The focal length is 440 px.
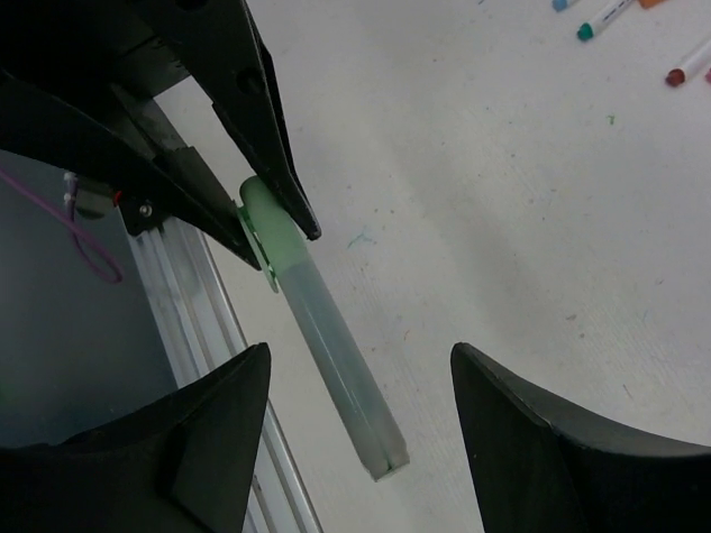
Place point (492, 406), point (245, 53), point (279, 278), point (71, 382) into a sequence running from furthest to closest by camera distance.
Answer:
point (71, 382)
point (279, 278)
point (245, 53)
point (492, 406)

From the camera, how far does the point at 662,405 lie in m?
0.30

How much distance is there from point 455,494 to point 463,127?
0.30 meters

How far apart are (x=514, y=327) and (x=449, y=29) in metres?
0.27

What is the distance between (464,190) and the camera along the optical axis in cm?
37.5

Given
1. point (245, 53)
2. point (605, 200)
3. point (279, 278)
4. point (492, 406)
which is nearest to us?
point (492, 406)

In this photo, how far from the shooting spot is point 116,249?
513 mm

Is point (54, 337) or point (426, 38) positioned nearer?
point (426, 38)

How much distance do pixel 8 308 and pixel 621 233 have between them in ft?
2.28

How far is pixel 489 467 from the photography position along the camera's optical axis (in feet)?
0.31

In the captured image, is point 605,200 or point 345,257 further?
point 345,257

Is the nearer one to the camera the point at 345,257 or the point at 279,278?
the point at 279,278

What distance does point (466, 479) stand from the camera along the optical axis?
13.46 inches

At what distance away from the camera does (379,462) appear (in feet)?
0.40

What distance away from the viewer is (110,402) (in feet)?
1.59

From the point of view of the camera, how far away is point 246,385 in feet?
0.36

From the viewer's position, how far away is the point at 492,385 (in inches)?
3.80

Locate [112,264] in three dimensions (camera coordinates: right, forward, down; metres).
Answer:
(-0.279, 0.510, -0.002)

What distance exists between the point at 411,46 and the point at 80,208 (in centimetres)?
42.6

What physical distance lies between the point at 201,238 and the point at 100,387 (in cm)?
20.7

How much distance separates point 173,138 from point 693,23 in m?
0.39

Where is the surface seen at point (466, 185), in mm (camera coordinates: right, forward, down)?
(95, 374, -69)

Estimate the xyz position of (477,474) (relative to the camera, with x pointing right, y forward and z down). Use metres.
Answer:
(0.030, 0.106, 0.051)
